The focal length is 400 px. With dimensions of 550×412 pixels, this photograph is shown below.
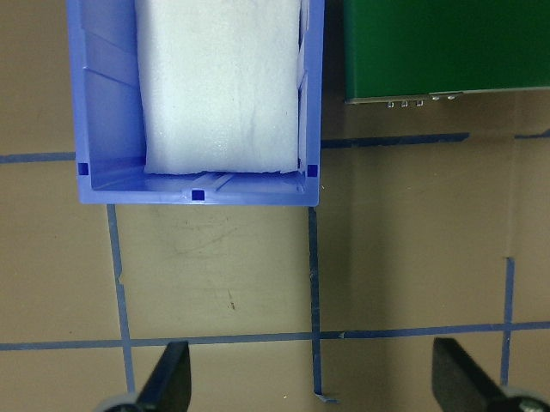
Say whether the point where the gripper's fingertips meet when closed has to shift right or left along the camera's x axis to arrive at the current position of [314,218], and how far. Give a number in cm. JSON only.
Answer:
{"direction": "right", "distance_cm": 3.2}

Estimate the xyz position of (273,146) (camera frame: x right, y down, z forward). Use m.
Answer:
(-0.004, -0.066, 0.428)

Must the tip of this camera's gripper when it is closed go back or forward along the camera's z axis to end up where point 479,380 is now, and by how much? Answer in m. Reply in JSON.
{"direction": "back", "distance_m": 0.046}

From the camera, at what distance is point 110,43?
360 mm

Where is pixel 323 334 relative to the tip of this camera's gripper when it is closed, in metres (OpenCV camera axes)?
(0.046, 0.102, 0.340)

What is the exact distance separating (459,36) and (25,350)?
615 millimetres

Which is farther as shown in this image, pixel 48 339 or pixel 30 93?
pixel 48 339

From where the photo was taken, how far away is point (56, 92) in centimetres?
45.2

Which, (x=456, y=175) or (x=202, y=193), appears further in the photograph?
(x=456, y=175)

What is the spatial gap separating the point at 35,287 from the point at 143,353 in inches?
6.10

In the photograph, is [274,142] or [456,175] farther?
[456,175]

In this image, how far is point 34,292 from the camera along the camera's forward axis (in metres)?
0.49

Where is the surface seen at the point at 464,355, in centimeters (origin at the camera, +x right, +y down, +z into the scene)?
(6.1, 4.8, 12.9)

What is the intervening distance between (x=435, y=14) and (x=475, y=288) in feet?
1.05

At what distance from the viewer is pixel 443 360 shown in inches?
5.32

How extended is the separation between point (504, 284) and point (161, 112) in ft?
1.48

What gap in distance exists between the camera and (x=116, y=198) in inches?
13.03

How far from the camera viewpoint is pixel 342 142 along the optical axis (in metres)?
0.46

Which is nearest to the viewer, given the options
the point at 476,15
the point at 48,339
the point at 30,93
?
the point at 476,15

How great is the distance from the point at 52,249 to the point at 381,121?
421 millimetres

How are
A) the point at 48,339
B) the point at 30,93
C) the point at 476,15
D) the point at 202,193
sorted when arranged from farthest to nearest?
the point at 48,339, the point at 30,93, the point at 476,15, the point at 202,193

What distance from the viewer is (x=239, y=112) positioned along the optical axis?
42.1cm

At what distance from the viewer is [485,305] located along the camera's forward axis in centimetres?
49.4

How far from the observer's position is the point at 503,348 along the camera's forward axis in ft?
1.65

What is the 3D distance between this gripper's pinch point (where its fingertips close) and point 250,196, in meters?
0.18

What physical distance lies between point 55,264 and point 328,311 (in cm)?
34.0

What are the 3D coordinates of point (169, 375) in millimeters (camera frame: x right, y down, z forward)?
(-33, 51, 121)
